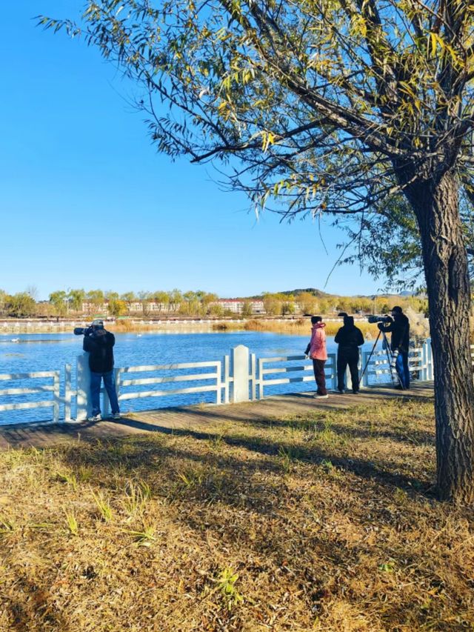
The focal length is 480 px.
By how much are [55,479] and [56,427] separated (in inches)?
111

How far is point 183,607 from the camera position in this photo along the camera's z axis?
2.90 meters

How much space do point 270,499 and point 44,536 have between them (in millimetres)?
1958

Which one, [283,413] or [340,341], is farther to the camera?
[340,341]

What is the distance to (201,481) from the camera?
15.8 feet

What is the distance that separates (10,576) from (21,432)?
453 centimetres

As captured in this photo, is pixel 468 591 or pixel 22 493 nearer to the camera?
pixel 468 591

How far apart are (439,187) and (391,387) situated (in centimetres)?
887

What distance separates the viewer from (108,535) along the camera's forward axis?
12.2ft

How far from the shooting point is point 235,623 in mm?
2779

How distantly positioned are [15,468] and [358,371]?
881 cm

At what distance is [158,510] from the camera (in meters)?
4.14

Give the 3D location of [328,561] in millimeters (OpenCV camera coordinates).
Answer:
(654, 1754, 3402)

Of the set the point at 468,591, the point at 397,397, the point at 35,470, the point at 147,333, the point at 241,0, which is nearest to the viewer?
the point at 468,591

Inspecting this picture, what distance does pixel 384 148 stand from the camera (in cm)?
430

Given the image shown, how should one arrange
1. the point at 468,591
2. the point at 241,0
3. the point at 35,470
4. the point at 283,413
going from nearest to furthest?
the point at 468,591
the point at 241,0
the point at 35,470
the point at 283,413

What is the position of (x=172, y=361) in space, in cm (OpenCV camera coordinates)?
(-358, 257, 2661)

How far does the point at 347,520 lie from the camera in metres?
4.04

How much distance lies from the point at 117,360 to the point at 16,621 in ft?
80.1

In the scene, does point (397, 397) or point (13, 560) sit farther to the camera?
point (397, 397)

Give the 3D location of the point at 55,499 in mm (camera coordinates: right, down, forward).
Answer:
(-1676, 1700, 4402)

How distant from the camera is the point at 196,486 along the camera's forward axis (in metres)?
4.71

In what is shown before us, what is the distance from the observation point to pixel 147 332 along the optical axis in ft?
260
